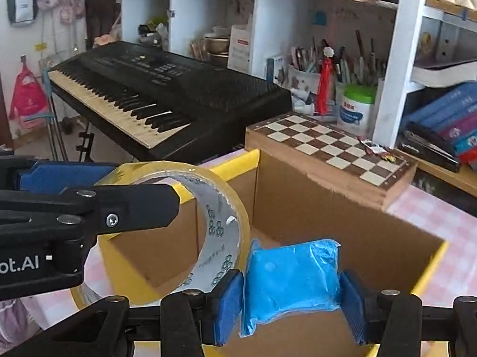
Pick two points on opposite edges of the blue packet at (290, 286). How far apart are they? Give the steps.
Actual size ≈ 3.5 cm
Endpoints: (245, 293), (338, 280)
Apparent size = √((338 - 245)² + (293 - 280)²) = 94 px
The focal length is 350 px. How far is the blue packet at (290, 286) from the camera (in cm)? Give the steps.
Depth = focal length × actual size / apparent size = 350 × 3.5 / 94 = 13.0 cm
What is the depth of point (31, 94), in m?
1.83
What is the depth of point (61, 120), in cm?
218.2
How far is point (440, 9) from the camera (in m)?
0.49
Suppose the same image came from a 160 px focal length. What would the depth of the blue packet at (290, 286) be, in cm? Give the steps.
Depth = focal length × actual size / apparent size = 160 × 3.5 / 94 = 6.0 cm
